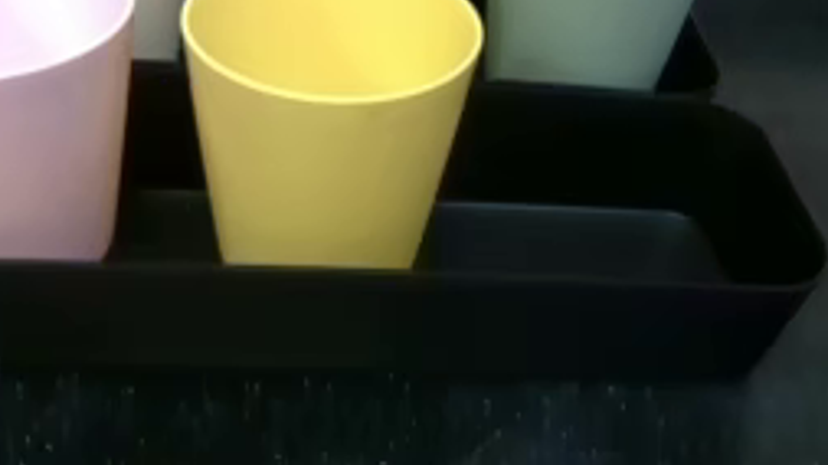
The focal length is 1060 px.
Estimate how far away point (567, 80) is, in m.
0.36
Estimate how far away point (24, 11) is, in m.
0.29
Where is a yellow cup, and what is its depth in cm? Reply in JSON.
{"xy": [332, 34], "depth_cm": 31.1}
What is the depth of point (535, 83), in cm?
33.9
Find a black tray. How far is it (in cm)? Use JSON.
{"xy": [623, 247], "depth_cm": 34.9}
